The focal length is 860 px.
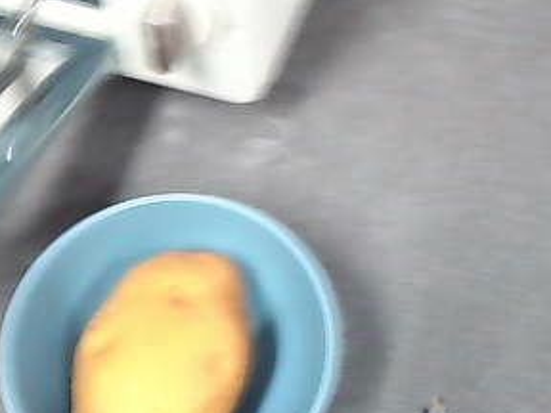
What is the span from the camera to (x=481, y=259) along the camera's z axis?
1.235 ft

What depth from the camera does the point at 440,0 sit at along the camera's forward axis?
44.7 centimetres

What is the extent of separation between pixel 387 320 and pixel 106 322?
122mm

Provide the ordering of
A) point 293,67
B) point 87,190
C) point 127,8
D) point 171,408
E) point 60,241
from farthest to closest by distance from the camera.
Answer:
point 293,67
point 87,190
point 127,8
point 60,241
point 171,408

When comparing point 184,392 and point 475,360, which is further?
point 475,360

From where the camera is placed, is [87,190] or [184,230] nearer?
[184,230]

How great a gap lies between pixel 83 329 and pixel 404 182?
6.20 inches

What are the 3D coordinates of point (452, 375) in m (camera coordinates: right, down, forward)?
(0.071, 0.068, 0.352)

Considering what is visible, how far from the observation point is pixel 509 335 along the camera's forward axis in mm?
359

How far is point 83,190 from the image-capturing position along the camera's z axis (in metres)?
0.399

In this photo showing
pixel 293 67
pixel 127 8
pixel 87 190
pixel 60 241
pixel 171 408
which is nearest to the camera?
pixel 171 408

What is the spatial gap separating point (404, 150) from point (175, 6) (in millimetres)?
132

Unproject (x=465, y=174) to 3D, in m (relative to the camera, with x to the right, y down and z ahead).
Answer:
(0.084, -0.014, 0.397)

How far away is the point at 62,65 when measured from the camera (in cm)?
37.3

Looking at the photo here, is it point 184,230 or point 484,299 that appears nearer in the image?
point 184,230

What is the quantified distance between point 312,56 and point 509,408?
0.627 feet

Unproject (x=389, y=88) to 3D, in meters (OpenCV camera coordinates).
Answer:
(0.053, -0.055, 0.422)

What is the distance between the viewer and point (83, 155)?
408 millimetres

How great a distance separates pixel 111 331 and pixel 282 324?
0.072m

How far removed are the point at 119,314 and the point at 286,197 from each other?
114mm

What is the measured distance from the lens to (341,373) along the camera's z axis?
1.160 ft

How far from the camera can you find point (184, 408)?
0.295 m

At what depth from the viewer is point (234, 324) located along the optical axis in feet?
1.033
